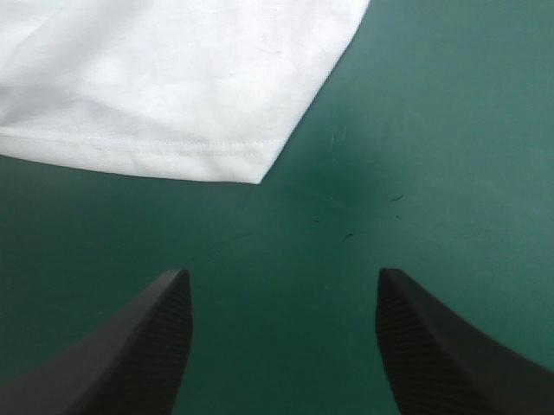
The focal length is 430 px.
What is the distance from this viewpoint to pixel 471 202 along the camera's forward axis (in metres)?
0.227

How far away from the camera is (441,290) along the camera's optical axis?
0.236 meters

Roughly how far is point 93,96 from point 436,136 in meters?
0.182

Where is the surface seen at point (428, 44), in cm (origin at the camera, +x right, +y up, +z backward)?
(7.6, 7.1, -21.5)

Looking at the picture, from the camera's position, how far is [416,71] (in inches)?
8.57

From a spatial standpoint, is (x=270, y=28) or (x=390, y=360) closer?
(x=390, y=360)

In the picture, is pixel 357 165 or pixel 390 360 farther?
pixel 357 165

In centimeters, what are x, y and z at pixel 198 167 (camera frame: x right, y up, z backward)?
(-4.3, 1.1, -23.5)

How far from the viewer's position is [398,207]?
231mm

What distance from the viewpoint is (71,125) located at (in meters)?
0.236

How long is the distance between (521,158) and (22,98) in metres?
0.266

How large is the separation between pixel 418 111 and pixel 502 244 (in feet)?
0.276

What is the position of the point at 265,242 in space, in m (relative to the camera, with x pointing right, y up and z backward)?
(-0.006, -0.031, -0.242)

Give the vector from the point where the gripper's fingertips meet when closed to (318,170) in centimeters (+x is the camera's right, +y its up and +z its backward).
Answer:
(2.1, 4.1, -11.0)

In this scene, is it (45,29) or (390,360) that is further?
(45,29)

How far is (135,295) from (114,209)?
0.173 ft

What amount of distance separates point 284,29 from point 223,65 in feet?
0.117

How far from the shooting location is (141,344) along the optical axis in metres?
0.085

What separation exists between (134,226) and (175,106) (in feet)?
0.241

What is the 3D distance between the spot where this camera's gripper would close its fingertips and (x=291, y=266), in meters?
0.122

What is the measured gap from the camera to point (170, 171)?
0.779ft

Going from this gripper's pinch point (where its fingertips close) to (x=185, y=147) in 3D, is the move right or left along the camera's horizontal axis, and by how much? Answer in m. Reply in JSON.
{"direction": "left", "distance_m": 0.051}

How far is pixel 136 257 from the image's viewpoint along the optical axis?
0.251 meters

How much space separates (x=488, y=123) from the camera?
219mm

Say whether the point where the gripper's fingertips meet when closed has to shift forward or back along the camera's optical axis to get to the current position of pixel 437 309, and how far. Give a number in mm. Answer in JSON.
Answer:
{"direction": "back", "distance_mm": 28}
